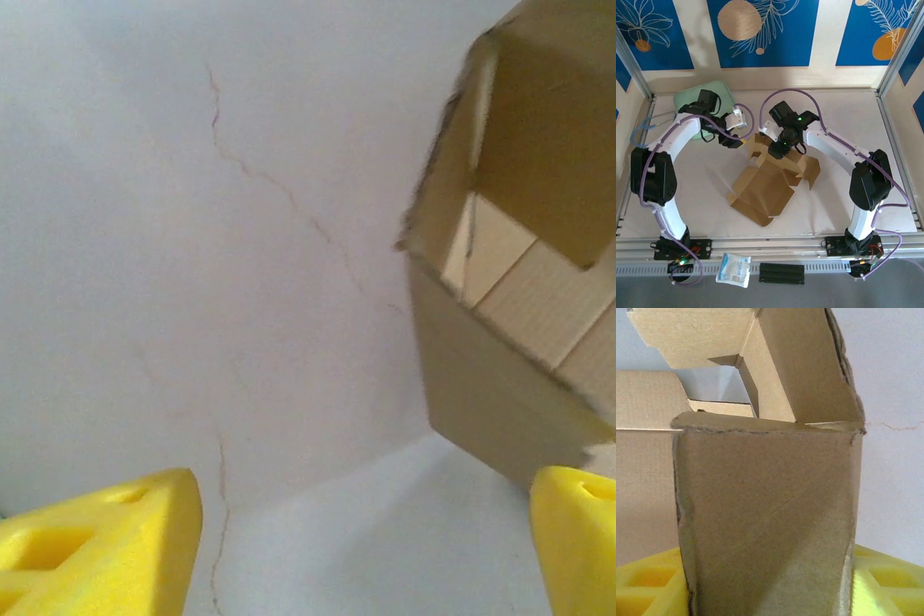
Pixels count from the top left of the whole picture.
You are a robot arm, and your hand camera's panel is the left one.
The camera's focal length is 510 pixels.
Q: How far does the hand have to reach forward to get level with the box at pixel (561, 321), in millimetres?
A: Approx. 154 millimetres
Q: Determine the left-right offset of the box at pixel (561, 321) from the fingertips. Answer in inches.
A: Right 3.9 inches
